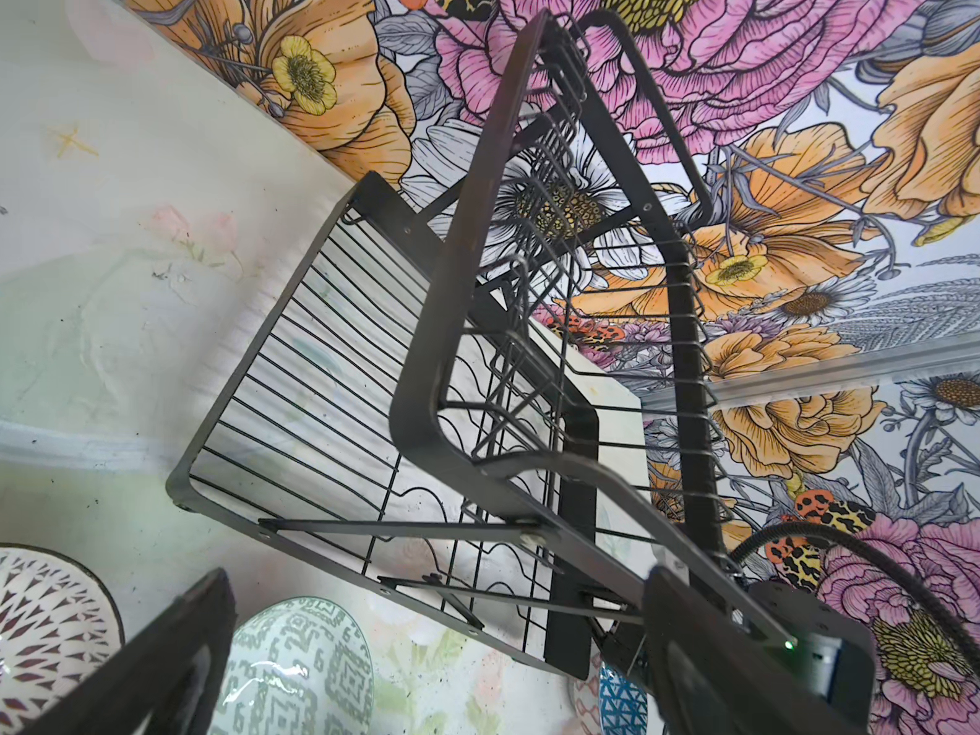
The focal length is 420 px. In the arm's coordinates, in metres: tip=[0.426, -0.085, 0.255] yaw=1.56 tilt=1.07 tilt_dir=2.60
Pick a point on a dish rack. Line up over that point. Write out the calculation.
Dish rack: pixel (482, 472)
Where the gripper would land: (164, 565)
Error right in the picture ~ 0.040 m
Error up in the picture ~ 0.032 m
Picture right, in the arm's axes = (cos(yaw), sin(yaw)) = (cos(1.56), sin(1.56)) = (0.011, 1.000)
Picture up, in the arm's axes = (-sin(yaw), cos(yaw)) = (-1.000, 0.011)
Move = error right * picture right + error up * picture up = 0.040 * (0.011, 1.000) + 0.032 * (-1.000, 0.011) = (-0.032, 0.040) m
Target = tip + move = (0.426, -0.085) + (-0.032, 0.040) = (0.394, -0.045) m
Length of the move = sqrt((-0.032)**2 + 0.040**2) = 0.051 m
Lined up before moving (within 0.02 m)? 0.051 >= 0.02, so no
